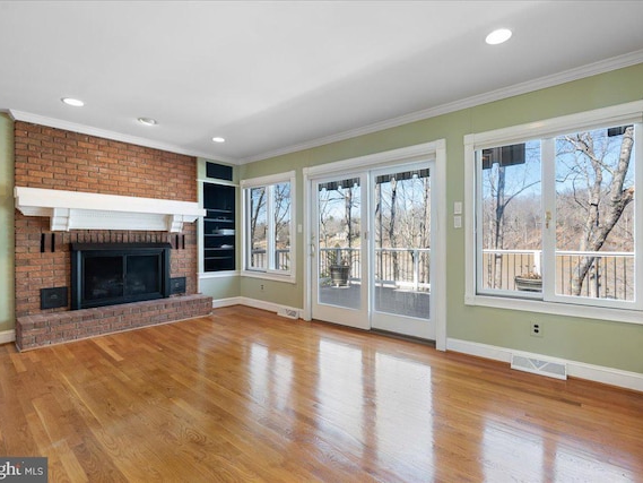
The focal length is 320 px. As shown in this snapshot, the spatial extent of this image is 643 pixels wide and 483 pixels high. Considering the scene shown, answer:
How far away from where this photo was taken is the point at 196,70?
2750 mm

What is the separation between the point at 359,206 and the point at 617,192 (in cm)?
254

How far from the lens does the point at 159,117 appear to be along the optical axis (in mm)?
3814

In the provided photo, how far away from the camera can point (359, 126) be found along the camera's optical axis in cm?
404

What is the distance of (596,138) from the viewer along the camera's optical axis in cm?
265

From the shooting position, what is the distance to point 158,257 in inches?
194

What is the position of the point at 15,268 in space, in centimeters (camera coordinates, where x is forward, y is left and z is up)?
(381, 348, -31)

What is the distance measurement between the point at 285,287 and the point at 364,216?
5.94ft

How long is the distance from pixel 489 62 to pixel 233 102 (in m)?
2.39

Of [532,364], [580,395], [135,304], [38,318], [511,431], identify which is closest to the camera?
[511,431]

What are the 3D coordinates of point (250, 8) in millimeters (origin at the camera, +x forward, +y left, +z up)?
(1984, 430, 1414)

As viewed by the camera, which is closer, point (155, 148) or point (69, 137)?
point (69, 137)

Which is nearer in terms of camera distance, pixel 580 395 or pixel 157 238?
pixel 580 395

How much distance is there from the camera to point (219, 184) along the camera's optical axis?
5721mm

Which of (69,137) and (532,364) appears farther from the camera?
(69,137)

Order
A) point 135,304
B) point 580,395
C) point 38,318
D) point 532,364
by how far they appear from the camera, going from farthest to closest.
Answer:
point 135,304
point 38,318
point 532,364
point 580,395

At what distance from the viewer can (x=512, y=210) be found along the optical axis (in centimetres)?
308

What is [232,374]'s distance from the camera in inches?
112

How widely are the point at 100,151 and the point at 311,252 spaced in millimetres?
3126

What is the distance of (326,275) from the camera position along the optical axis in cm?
468

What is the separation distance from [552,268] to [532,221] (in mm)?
460

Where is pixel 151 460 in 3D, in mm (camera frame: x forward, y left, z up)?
(1760, 901, -1168)

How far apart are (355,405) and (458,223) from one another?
2.04 metres
